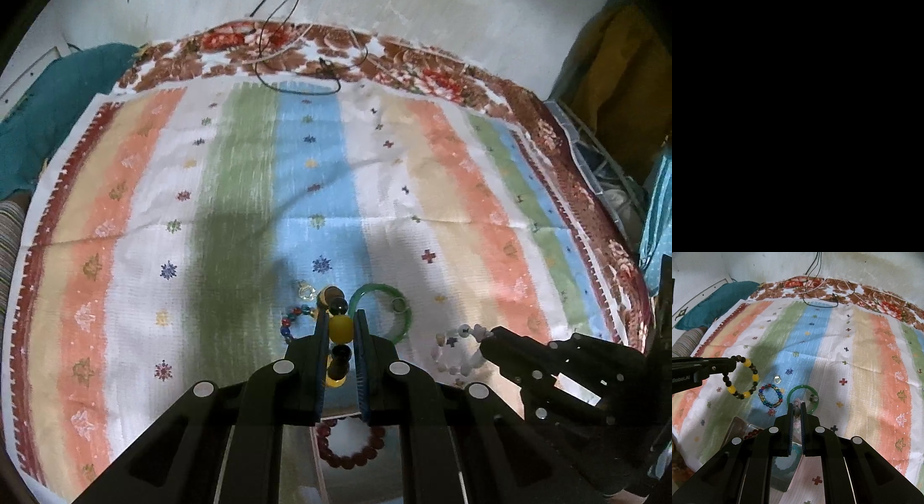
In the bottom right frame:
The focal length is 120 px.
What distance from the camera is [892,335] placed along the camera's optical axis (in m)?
0.367

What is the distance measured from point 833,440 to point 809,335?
1.218 ft

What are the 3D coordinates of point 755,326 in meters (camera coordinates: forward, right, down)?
(0.457, -0.184, -0.219)

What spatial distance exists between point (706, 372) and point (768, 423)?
19.3cm

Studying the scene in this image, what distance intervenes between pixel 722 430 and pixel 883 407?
0.401 m

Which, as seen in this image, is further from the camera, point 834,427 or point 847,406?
point 847,406

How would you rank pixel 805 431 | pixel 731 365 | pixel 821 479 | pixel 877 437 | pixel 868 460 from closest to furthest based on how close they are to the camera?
pixel 868 460
pixel 805 431
pixel 731 365
pixel 821 479
pixel 877 437

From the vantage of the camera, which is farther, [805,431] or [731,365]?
[731,365]

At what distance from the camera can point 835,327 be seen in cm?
39.9

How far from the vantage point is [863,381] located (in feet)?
0.887

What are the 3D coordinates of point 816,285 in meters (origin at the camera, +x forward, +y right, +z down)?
(0.633, 0.126, -0.637)

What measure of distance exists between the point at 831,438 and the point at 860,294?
80.1cm

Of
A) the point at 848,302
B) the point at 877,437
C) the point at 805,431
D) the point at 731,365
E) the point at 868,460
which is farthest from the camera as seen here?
the point at 848,302

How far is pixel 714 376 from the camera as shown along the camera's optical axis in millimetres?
331

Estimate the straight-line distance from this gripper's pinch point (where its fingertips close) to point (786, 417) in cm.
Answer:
3.5

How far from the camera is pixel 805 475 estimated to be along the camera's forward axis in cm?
17.2

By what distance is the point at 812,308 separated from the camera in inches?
19.39

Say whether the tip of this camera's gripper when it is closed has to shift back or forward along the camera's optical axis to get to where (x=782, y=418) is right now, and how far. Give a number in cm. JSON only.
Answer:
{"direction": "back", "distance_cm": 3.3}

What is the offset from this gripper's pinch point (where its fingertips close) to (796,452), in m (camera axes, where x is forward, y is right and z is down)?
(0.077, -0.005, 0.112)

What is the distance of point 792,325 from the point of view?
430mm

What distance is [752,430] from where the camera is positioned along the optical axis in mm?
233

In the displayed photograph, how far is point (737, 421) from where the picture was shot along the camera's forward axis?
0.633 ft

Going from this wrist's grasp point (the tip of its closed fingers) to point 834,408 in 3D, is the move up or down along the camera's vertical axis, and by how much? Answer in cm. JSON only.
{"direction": "down", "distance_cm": 2.8}

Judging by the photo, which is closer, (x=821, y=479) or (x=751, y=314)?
(x=821, y=479)

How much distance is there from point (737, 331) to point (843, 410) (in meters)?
0.518

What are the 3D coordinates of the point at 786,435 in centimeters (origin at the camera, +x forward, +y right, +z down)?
(7.5, -0.8, 3.9)

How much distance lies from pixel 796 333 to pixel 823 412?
28.5 cm
